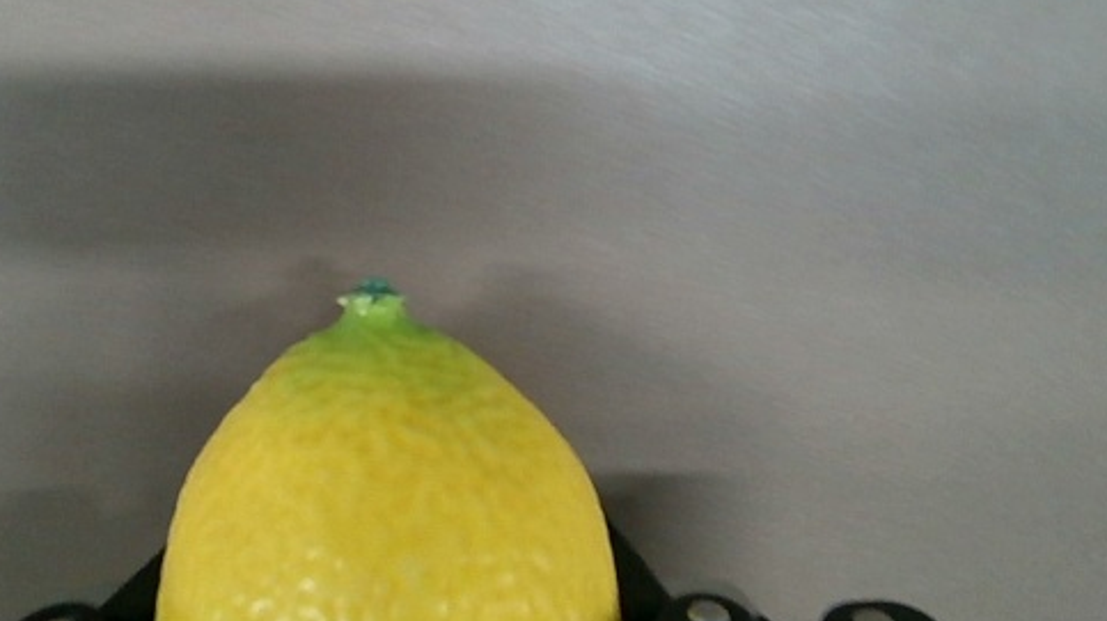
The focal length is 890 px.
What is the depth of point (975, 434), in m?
0.153
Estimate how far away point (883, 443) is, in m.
0.153
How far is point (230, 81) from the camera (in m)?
0.143
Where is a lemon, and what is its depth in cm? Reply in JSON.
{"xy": [386, 569], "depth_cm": 9.5}
